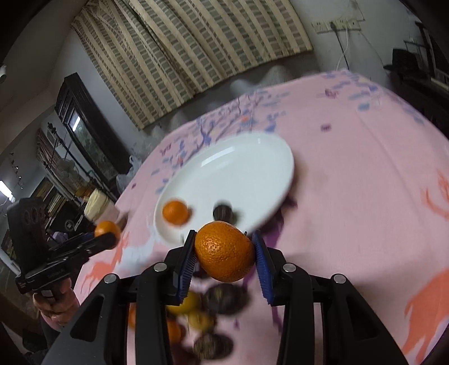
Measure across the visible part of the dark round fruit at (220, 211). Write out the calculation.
Physical span: about 2.7 cm
Endpoints: (213, 210), (233, 215)
Span in pixels = sqrt((233 - 213)^2 + (215 - 210)^2) = 21 px
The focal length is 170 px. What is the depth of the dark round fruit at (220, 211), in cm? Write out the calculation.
Distance = focal length * physical span / span in pixels = 170 * 2.7 / 21 = 21.9 cm
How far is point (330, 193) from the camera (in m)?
0.185
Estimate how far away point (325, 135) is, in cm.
25.8
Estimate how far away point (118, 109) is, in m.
1.239
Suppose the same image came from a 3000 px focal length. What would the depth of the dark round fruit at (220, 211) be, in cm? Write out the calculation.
Distance = focal length * physical span / span in pixels = 3000 * 2.7 / 21 = 385.7 cm
